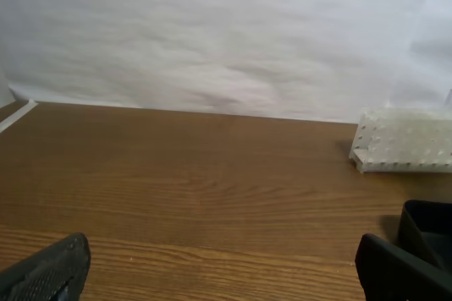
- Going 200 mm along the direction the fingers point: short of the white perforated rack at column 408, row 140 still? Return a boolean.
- true
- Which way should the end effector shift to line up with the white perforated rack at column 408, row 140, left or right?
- right
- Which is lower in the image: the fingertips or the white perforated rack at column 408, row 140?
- the fingertips
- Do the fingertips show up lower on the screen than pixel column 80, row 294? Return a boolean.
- false
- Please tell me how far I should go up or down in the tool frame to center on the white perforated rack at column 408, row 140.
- down by 103 mm
